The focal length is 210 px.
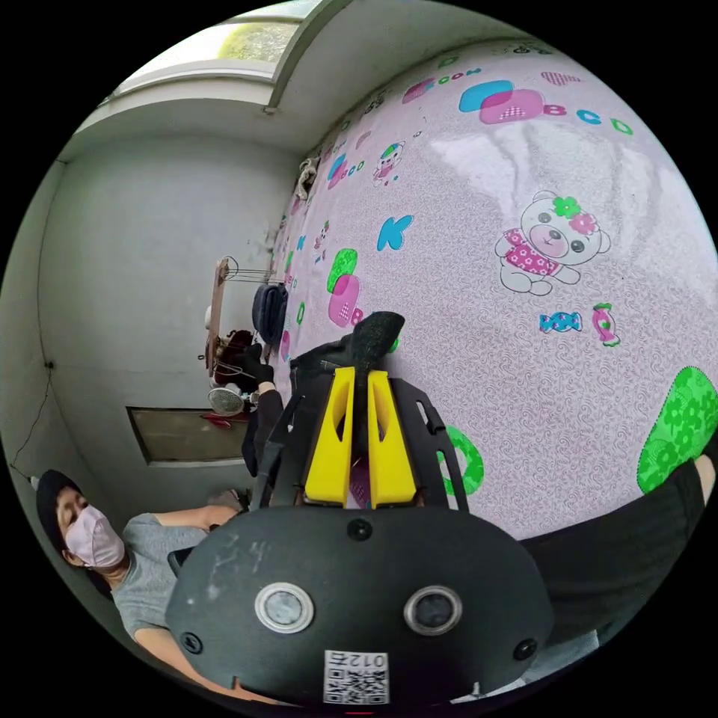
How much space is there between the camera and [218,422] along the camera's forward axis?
5.742 ft

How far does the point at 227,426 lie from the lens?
1830mm

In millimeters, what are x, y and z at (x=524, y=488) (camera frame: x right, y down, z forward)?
(168, 124, 154)

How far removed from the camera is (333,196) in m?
0.578

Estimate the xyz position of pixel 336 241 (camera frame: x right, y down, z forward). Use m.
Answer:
(-0.067, -0.349, 0.523)

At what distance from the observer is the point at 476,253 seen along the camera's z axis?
0.699 feet

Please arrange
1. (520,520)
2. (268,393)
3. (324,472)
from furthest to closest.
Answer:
(268,393)
(520,520)
(324,472)

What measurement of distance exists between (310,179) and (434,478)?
1.290 metres

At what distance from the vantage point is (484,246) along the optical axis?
0.202m

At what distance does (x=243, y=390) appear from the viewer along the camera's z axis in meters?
1.239

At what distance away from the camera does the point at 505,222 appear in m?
0.175

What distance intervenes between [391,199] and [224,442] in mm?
2541

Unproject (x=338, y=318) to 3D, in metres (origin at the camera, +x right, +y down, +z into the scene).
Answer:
(-0.050, -0.111, 0.477)

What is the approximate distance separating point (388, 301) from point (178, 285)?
64.95 inches

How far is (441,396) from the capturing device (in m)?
0.252

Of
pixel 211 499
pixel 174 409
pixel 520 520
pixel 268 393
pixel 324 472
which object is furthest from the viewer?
pixel 211 499

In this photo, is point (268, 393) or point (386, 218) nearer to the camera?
point (386, 218)

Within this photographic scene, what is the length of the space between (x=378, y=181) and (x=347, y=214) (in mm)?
133

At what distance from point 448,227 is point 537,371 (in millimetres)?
222

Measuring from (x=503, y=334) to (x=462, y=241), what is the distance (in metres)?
0.136

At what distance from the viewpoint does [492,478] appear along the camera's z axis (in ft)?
0.608

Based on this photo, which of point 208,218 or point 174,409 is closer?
point 208,218

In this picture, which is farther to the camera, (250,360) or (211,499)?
(211,499)
